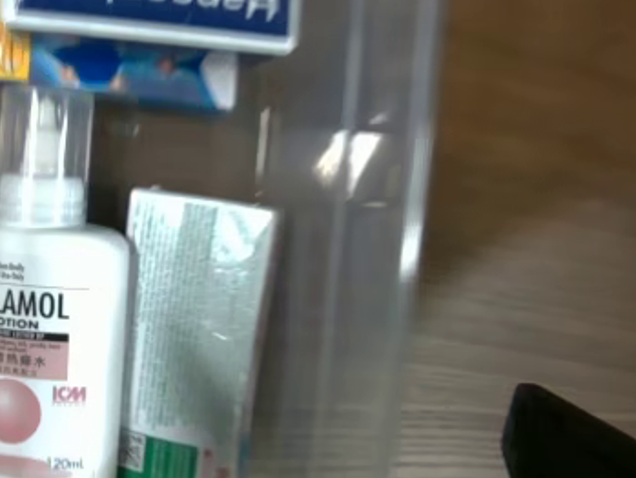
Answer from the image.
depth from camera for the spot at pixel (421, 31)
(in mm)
The depth is 266 millimeters.
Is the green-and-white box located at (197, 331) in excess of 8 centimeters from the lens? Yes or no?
yes
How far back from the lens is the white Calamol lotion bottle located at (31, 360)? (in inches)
Depth: 7 inches.
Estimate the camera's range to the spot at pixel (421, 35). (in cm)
Close to 27 centimeters.
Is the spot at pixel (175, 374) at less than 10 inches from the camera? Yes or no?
yes
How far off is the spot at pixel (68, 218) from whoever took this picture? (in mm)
Approximately 182 millimeters.
